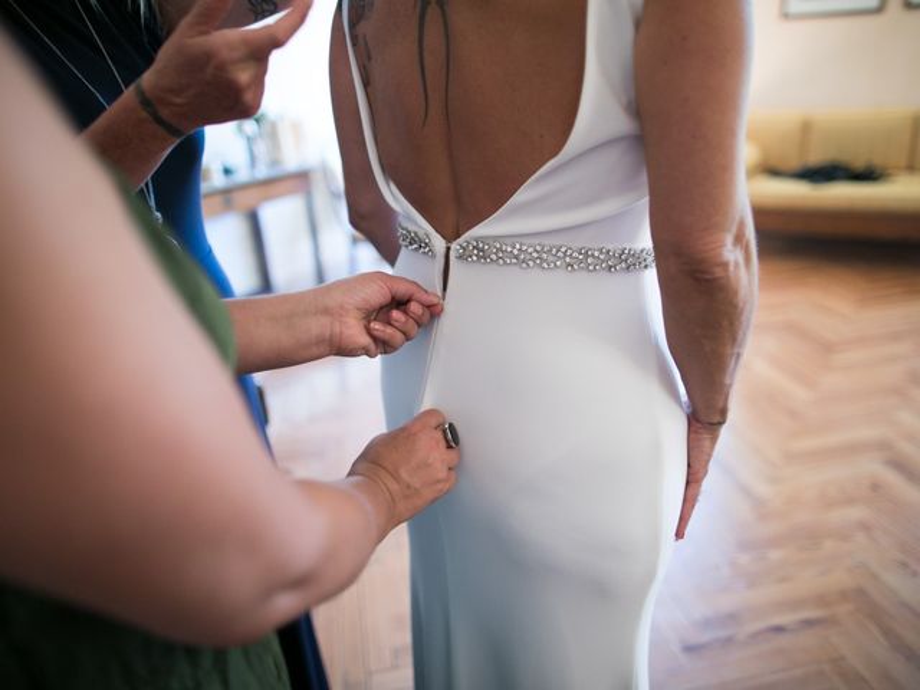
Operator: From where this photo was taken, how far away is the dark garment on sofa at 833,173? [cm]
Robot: Depth: 320.3 centimeters.
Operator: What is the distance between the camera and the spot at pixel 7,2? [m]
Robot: Roughly 0.734 meters from the viewpoint.
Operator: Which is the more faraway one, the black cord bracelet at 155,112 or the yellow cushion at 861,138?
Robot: The yellow cushion.
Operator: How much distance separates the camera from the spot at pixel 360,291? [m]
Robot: About 0.707 meters.
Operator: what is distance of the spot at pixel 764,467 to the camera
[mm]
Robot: Its depth is about 1654 millimeters.
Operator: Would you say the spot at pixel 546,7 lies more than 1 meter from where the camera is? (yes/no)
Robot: no
